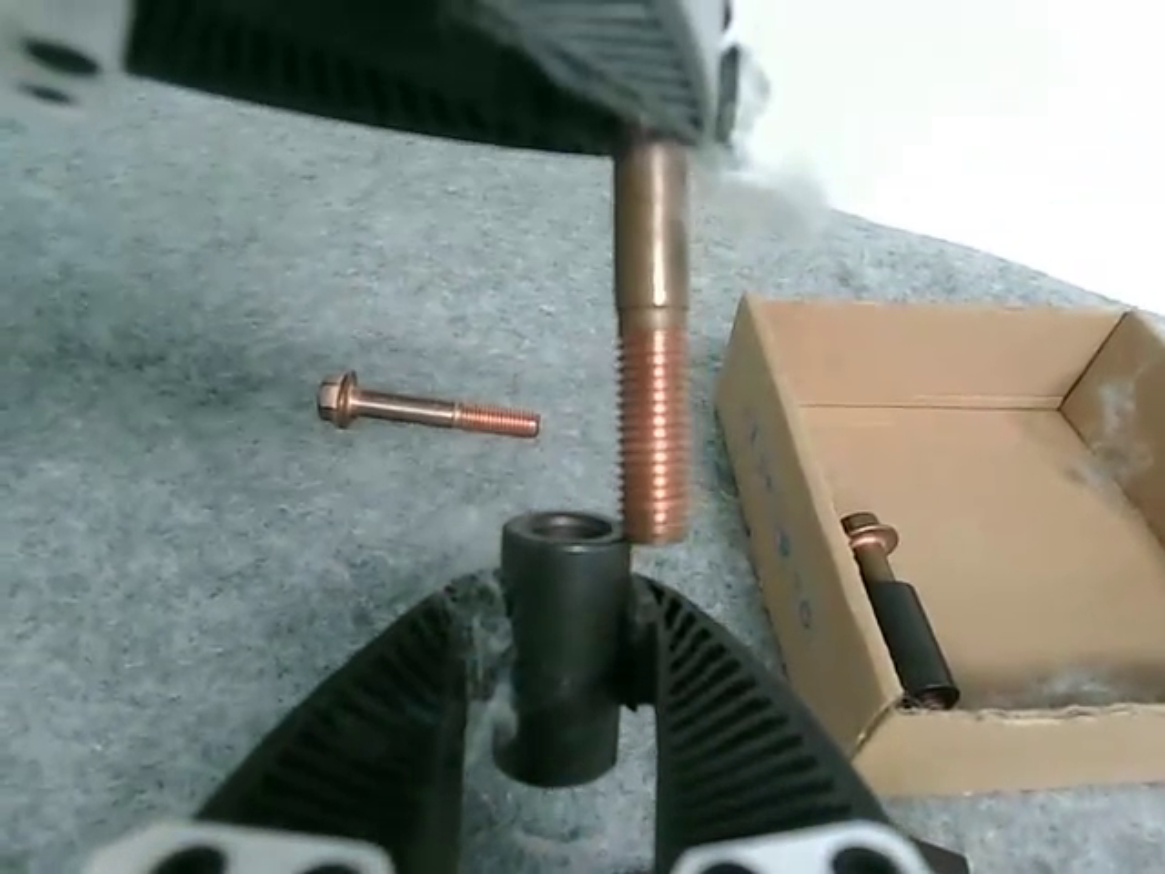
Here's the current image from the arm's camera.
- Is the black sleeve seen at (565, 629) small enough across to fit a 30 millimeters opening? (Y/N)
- Y
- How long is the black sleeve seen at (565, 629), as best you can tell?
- 38 millimeters
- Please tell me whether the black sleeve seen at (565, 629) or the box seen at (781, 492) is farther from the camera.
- the box
